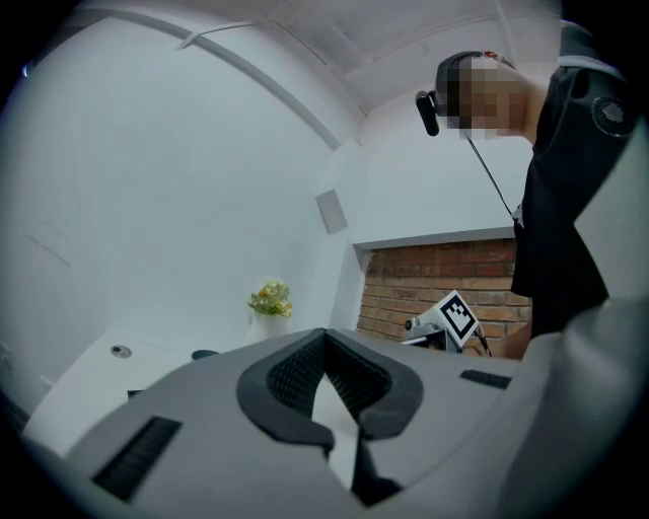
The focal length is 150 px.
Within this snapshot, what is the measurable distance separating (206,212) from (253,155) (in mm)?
330

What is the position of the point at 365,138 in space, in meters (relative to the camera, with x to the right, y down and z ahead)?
(0.351, -1.037, 1.087)

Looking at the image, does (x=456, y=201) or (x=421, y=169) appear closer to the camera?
(x=456, y=201)

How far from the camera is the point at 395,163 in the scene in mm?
769

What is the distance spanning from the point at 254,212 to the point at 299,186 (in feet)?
0.97

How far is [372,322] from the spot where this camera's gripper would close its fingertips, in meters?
0.69

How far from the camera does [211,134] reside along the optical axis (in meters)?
0.43

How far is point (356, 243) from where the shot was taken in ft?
2.54

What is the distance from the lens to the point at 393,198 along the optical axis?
705mm

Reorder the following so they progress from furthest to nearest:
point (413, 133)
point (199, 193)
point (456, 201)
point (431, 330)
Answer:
point (413, 133), point (456, 201), point (199, 193), point (431, 330)

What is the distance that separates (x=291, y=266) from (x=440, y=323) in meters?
0.61

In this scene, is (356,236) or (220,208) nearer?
(220,208)

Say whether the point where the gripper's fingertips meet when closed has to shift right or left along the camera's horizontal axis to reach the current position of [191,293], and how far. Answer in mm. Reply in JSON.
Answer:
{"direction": "left", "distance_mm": 452}

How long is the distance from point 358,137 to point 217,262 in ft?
4.63

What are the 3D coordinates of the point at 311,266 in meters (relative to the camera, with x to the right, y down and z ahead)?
(-0.064, 0.035, 0.771)

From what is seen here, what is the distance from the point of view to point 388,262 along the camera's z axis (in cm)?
76.6

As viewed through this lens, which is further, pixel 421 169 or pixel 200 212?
pixel 421 169

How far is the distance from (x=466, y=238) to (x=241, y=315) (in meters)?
0.93

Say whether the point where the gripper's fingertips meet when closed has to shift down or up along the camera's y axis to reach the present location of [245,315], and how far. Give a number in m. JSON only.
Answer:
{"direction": "down", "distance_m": 0.164}

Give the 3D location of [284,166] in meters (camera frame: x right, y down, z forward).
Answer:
(-0.198, -0.460, 0.679)

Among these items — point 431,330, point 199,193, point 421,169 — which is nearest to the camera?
point 431,330

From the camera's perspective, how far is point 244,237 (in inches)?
21.67

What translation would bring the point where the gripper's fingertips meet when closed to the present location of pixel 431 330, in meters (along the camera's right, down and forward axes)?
(0.134, 0.042, 0.058)

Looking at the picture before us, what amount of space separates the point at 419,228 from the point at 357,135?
1.09 metres

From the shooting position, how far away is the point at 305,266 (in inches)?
29.35

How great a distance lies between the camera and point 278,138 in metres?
0.65

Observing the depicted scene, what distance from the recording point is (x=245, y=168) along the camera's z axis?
21.51 inches
